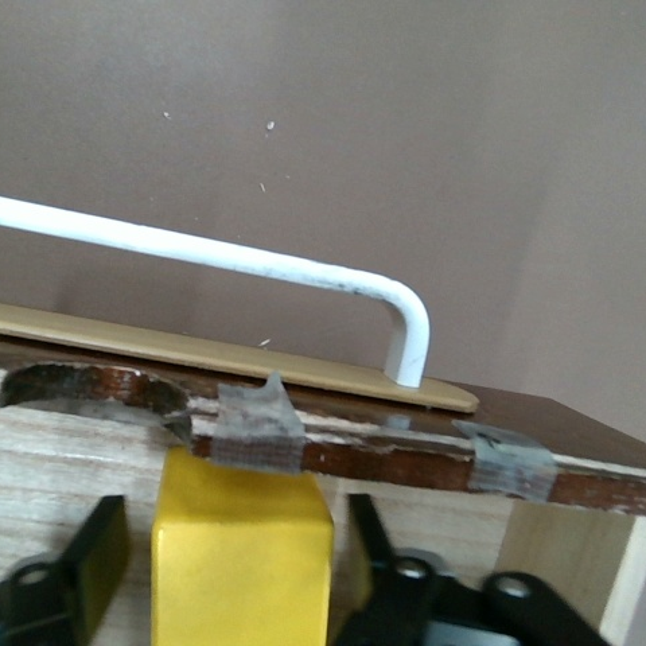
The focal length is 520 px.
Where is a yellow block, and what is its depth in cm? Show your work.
Location: (242, 539)
Edges: (152, 547), (331, 547)
Size in the image = 331 − 152 = 179 px
Real size ≈ 4.6 cm
Distance = focal length × real size ÷ size in the image = 520 × 4.6 ÷ 179 = 13.4 cm
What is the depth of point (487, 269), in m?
0.311
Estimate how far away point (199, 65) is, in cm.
26.7
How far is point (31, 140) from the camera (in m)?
0.266
